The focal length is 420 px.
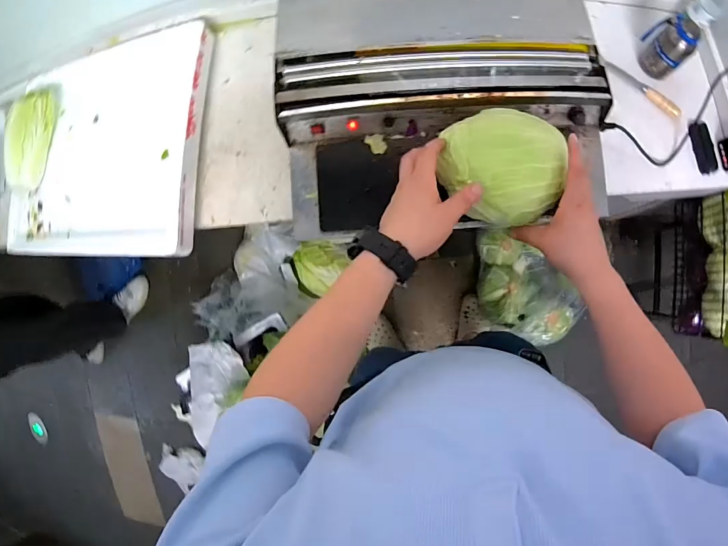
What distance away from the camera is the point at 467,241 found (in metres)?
1.42

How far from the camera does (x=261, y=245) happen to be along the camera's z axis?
54.22 inches

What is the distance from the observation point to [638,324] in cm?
35.8

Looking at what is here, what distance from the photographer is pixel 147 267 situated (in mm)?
1537

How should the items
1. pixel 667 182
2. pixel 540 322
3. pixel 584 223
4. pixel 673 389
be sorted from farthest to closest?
pixel 540 322 > pixel 667 182 > pixel 584 223 > pixel 673 389

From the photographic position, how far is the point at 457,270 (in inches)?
56.94

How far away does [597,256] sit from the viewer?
0.39m

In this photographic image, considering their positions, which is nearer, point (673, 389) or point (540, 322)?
point (673, 389)

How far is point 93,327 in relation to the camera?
1.53 metres

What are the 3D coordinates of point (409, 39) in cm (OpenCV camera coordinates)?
(5.9, -33.0, 52.3)

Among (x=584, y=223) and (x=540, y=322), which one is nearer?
(x=584, y=223)

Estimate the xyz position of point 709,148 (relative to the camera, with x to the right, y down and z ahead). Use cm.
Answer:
(69.2, -22.9, 59.5)

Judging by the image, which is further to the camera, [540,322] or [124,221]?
[540,322]

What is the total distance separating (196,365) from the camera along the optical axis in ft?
3.80

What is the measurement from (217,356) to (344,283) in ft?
2.81

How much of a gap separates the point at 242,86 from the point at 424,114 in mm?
392

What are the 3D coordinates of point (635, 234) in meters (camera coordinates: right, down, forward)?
(0.990, -0.118, 1.290)

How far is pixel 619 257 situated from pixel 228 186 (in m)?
1.39

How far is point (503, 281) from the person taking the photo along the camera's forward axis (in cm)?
131.0

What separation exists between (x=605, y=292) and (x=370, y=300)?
0.24 metres

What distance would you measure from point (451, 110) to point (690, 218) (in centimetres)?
83.7

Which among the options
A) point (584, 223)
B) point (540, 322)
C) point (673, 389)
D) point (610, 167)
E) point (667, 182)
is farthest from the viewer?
point (540, 322)

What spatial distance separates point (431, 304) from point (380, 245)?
108.9 centimetres
